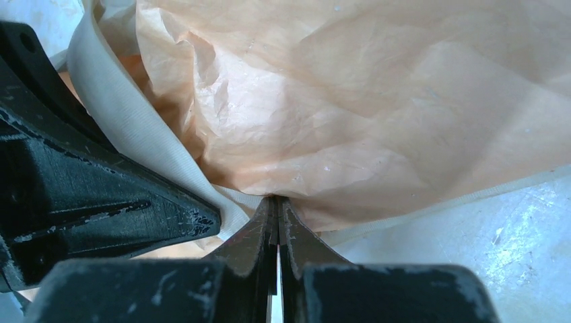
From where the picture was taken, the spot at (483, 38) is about 12 cm away.
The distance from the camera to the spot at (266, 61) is 12 cm.
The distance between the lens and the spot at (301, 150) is 13 cm.
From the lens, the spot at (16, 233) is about 11 cm away.
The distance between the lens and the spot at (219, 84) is 13 cm.
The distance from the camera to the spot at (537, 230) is 12 cm.
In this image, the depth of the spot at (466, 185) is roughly 13 cm.
